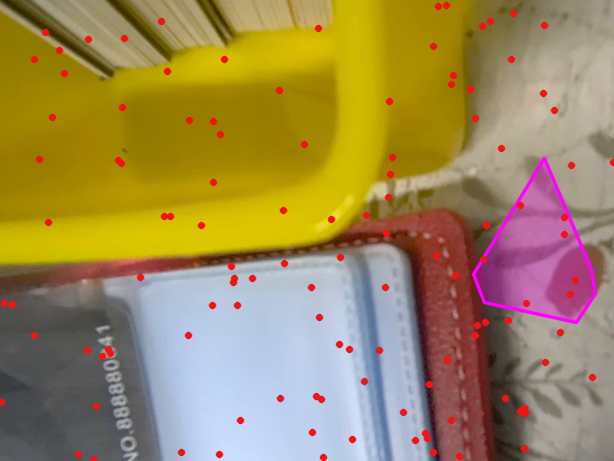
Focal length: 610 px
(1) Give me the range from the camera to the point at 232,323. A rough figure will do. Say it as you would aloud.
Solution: four inches
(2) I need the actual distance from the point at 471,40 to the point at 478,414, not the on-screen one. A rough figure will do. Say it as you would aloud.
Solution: two inches
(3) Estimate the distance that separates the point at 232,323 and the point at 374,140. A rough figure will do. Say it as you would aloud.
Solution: two inches
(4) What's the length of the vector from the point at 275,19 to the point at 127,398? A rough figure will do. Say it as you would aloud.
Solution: three inches
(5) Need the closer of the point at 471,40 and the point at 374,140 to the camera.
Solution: the point at 374,140
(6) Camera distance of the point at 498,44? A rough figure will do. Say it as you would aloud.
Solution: four inches
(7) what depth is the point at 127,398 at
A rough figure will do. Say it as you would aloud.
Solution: five inches
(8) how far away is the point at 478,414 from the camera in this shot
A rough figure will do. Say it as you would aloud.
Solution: three inches
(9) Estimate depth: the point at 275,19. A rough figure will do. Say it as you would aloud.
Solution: four inches
